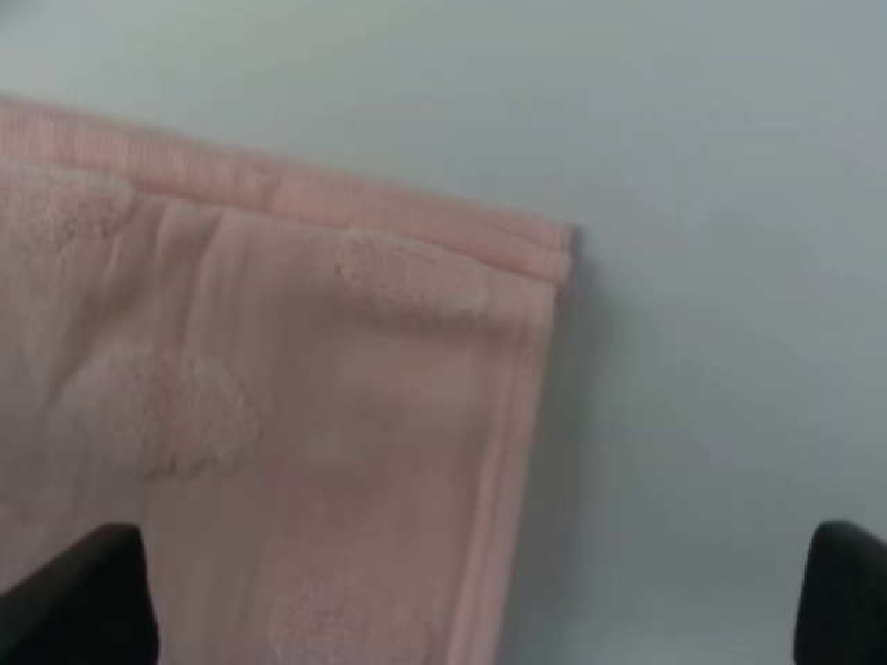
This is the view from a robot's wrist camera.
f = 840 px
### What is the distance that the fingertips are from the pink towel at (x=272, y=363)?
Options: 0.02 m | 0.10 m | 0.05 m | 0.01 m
0.10 m

